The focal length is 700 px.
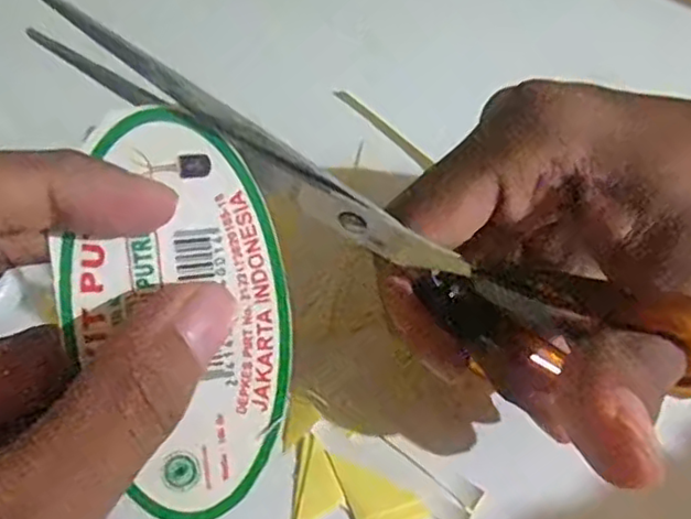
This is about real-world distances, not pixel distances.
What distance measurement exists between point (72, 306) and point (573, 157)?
0.117 meters

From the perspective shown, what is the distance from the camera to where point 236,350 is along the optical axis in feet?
0.494

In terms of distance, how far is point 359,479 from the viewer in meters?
0.207

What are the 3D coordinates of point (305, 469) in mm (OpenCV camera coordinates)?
(-12, 63, 208)

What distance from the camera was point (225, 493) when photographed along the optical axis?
0.144 metres

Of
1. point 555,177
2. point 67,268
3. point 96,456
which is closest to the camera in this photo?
point 96,456

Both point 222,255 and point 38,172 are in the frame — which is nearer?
point 38,172

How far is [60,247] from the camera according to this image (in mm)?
143

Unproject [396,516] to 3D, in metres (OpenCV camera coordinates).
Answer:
(0.015, 0.074, 0.202)

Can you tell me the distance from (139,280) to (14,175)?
34mm

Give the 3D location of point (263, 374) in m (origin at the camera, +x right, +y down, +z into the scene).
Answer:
(-0.018, 0.025, 0.150)

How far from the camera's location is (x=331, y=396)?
0.724 ft

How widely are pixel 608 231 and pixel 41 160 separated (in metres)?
0.125

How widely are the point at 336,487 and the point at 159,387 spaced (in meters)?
0.093

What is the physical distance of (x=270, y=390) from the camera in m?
0.150

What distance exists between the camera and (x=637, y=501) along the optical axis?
21.0 cm

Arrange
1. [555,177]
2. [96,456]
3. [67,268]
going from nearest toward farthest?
[96,456]
[67,268]
[555,177]

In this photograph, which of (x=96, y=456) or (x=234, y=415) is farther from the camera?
(x=234, y=415)

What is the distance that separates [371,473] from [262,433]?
0.071 metres

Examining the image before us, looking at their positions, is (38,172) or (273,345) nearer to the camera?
(38,172)

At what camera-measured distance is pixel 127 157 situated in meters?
0.145

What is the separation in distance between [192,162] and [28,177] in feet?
0.112

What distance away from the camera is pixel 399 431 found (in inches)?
8.58
